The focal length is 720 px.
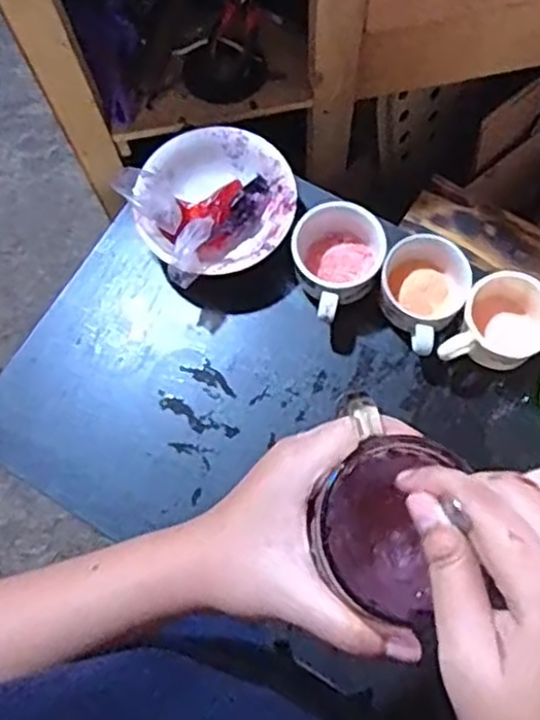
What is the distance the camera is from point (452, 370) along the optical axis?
26.90 inches

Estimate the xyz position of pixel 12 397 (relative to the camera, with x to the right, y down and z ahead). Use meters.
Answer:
(-0.242, 0.030, 0.692)

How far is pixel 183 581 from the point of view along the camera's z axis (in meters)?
0.362

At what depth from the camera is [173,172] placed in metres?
0.707

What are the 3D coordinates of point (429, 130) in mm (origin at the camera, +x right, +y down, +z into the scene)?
(230, -334, 991)

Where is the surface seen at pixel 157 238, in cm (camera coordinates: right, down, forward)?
(-10.8, -11.9, 67.7)

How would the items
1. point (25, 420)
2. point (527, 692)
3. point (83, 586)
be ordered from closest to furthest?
point (527, 692) → point (83, 586) → point (25, 420)

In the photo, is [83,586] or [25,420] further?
[25,420]

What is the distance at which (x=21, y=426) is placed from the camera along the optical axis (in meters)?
0.685

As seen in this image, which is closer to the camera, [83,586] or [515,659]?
[515,659]

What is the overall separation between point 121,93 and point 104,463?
42.1 cm

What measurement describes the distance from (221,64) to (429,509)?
0.651 meters

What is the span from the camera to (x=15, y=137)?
1.528 m

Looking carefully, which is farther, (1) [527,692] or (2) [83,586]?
(2) [83,586]

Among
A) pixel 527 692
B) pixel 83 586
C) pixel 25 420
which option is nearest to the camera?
pixel 527 692

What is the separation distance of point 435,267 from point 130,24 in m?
0.424

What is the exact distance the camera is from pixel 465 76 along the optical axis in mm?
869

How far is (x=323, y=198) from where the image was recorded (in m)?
0.692

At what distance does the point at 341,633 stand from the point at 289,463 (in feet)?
0.254

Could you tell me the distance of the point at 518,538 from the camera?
0.261 metres

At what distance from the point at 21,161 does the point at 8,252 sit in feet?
0.715

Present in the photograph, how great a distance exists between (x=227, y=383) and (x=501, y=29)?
20.02 inches

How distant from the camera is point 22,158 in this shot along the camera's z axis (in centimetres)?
151.2
